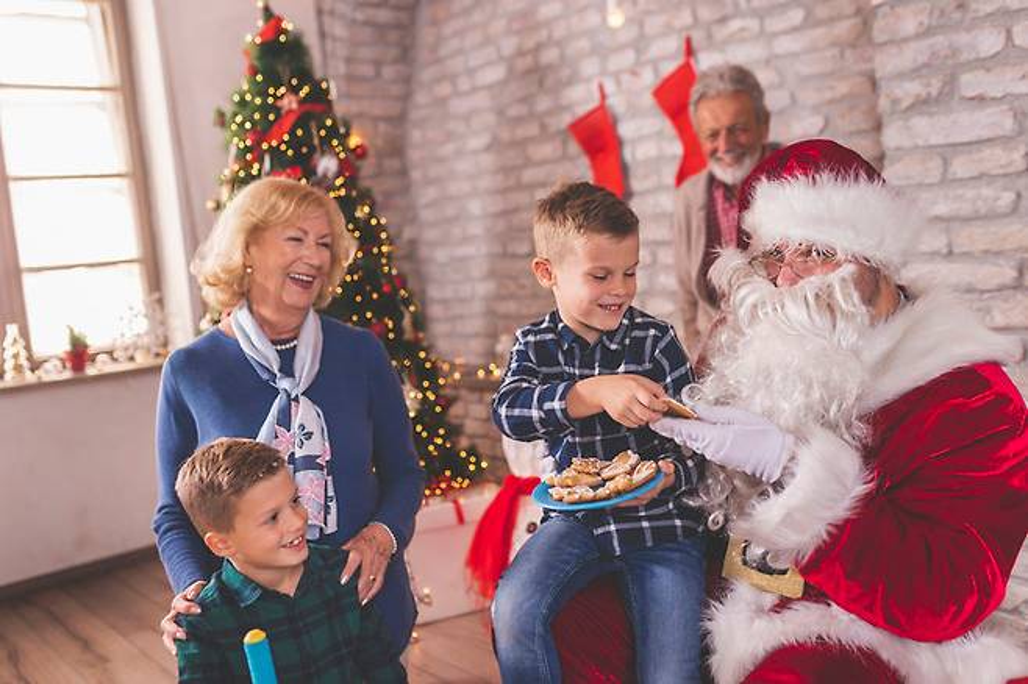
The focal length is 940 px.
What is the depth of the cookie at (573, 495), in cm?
160.1
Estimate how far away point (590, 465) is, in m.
1.701
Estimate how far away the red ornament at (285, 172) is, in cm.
376.6
